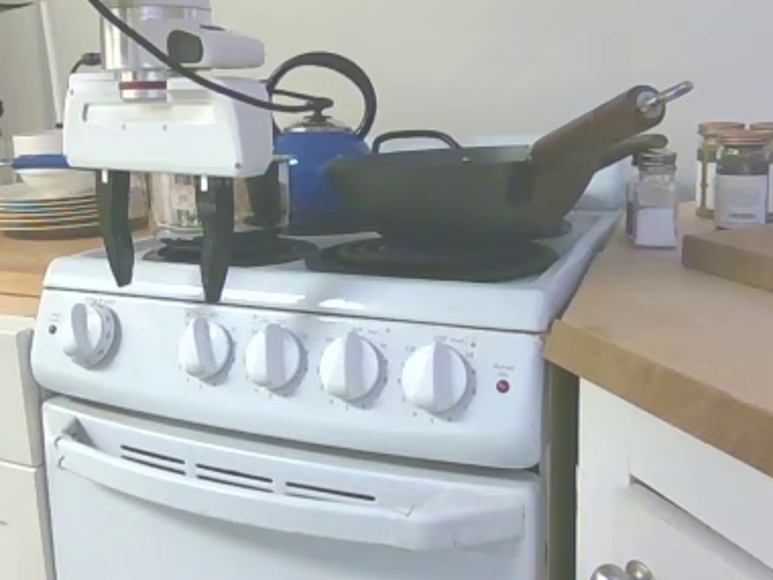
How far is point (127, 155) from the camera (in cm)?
64.2
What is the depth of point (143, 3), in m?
0.589
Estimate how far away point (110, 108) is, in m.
0.652
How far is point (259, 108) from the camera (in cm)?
58.8
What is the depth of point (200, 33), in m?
0.579
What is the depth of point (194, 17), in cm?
60.4
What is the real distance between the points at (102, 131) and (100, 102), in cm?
2.3
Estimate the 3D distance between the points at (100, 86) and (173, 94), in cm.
8.2
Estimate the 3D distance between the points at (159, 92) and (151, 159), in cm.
5.4
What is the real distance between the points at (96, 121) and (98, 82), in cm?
3.1
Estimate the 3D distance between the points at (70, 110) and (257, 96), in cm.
18.3
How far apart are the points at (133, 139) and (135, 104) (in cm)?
2.7
